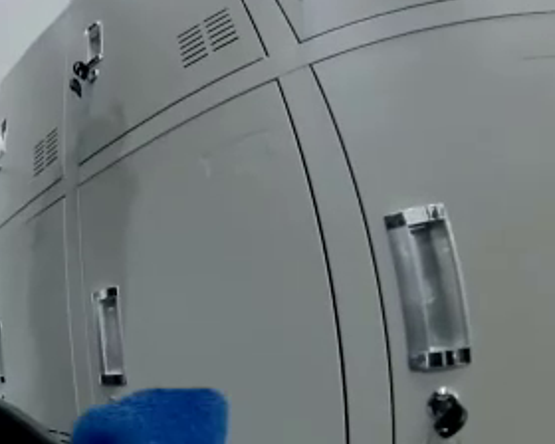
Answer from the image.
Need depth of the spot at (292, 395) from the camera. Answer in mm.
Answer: The camera is 205 mm from the spot at (292, 395).
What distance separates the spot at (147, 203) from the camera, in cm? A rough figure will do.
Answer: The spot at (147, 203) sits about 29 cm away.
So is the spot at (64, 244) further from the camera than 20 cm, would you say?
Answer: Yes
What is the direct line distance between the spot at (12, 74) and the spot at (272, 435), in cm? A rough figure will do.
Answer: My estimate is 87 cm.
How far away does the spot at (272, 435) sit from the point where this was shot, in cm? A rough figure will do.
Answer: Looks like 20 cm.
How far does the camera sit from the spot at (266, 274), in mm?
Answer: The spot at (266, 274) sits about 239 mm away.
